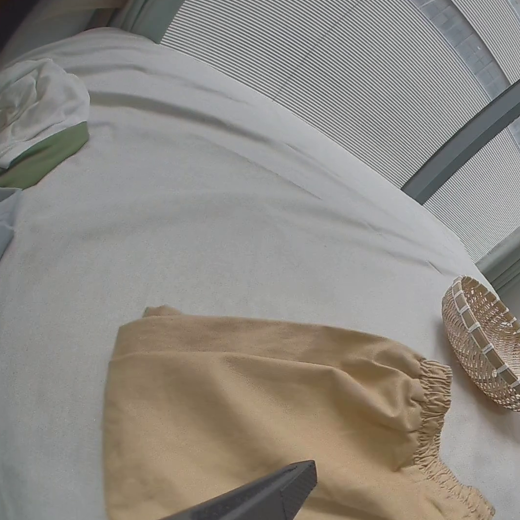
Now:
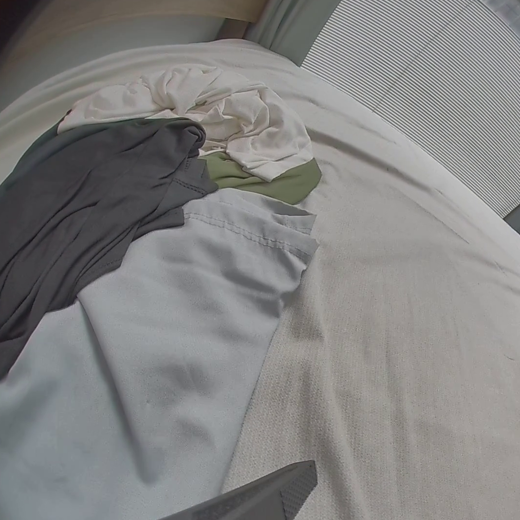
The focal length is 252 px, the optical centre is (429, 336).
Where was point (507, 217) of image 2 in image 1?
[403, 187]
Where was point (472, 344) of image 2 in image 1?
hidden
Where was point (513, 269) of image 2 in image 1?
[398, 233]
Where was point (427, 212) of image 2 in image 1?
[253, 163]
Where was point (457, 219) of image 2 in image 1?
[310, 175]
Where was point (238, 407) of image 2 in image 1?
out of view
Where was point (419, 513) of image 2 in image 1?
out of view
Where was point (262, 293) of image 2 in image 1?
out of view
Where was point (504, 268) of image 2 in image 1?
[382, 231]
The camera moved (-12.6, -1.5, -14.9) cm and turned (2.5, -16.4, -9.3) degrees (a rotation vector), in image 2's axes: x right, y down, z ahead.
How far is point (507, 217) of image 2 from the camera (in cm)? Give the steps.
Match in image 1: (403, 187)
Lens distortion: too large to triangulate
Estimated depth ≈ 137.3 cm
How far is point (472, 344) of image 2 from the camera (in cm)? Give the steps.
Match in image 1: hidden, so can't triangulate
Estimated depth ≈ 36.9 cm
